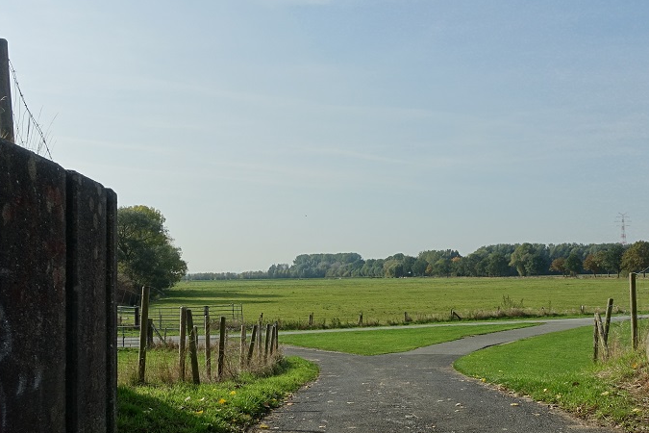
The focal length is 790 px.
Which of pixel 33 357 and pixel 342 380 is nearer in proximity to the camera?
pixel 33 357

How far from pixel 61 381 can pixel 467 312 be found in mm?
55961

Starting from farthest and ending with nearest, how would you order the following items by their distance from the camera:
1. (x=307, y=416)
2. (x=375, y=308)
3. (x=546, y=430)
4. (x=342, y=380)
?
(x=375, y=308), (x=342, y=380), (x=307, y=416), (x=546, y=430)

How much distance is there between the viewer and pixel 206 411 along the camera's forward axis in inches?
376

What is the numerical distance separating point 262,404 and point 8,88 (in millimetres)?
6753

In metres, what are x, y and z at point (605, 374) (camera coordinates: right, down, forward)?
(4.32, 2.43, 11.87)

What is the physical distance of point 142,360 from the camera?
12.5m

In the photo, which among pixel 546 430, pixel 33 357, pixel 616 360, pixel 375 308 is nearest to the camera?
pixel 33 357

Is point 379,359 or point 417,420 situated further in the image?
point 379,359

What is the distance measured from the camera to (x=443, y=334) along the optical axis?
3970cm

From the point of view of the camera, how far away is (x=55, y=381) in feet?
16.3

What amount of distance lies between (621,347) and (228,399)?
8836mm

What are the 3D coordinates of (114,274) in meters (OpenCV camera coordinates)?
(-1.75, 0.49, 6.71)

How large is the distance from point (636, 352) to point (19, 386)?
1079cm

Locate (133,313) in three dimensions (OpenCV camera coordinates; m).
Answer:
(-10.24, 5.22, 42.84)

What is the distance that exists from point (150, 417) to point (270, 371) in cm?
982

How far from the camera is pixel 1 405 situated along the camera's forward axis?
4.17m

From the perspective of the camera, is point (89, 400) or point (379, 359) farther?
point (379, 359)

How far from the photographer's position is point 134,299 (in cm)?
6200

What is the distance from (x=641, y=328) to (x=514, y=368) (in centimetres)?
563

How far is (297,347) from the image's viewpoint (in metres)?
34.9

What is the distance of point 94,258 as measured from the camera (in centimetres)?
604

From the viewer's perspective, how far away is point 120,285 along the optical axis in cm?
5945
